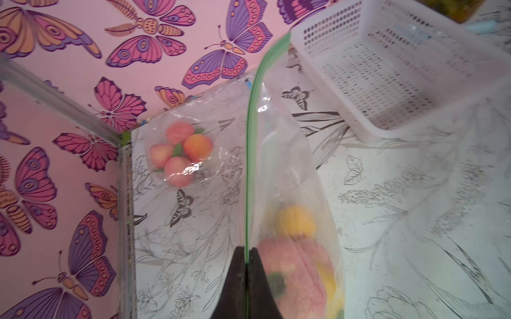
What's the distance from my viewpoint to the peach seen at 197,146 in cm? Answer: About 44.1 centimeters.
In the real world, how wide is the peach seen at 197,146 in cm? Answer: About 6.7 centimeters.
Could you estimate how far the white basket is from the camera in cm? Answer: About 46.5 centimeters.
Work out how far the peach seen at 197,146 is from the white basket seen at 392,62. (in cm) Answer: About 54.3 centimeters.
